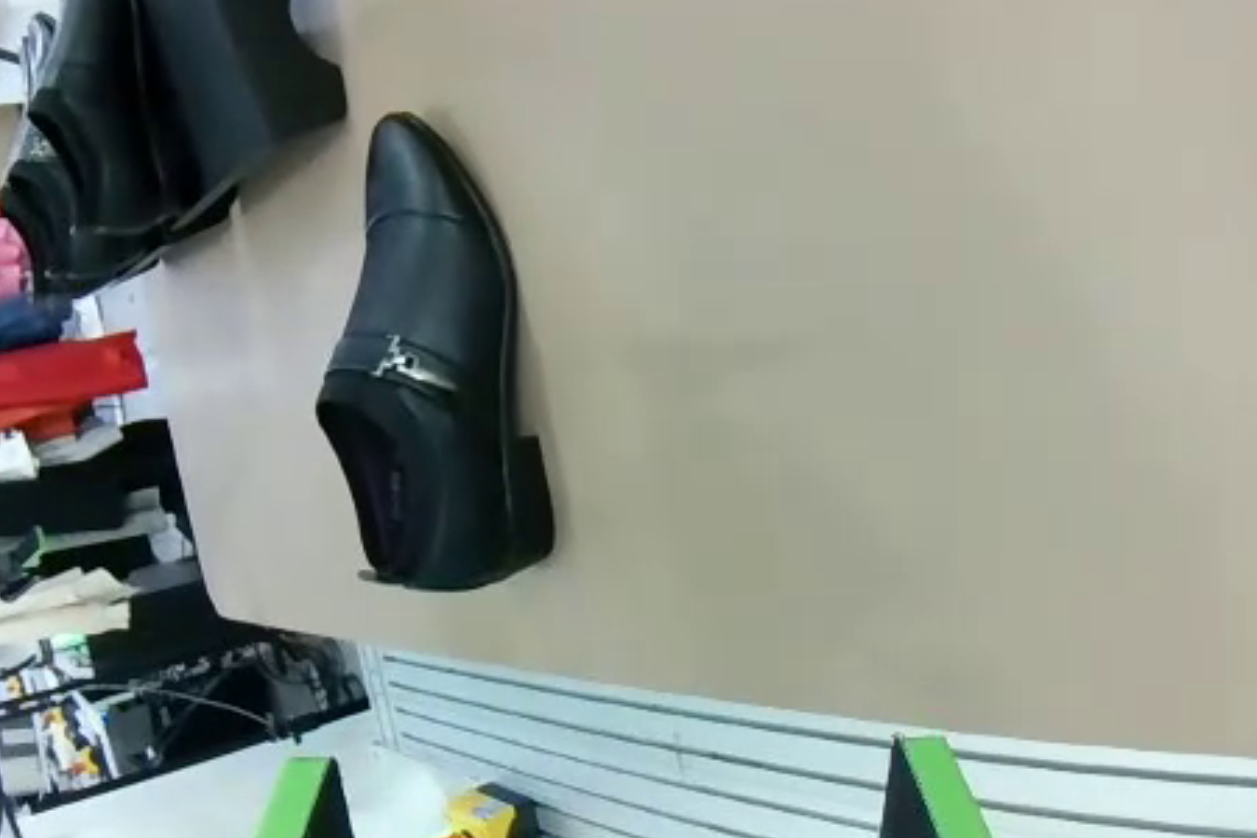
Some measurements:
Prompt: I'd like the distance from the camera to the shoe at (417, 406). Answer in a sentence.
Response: Seen from the camera, the shoe at (417, 406) lies at a depth of 51.2 cm.

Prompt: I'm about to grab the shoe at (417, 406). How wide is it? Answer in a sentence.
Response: Edge to edge, the shoe at (417, 406) spans 10.1 cm.

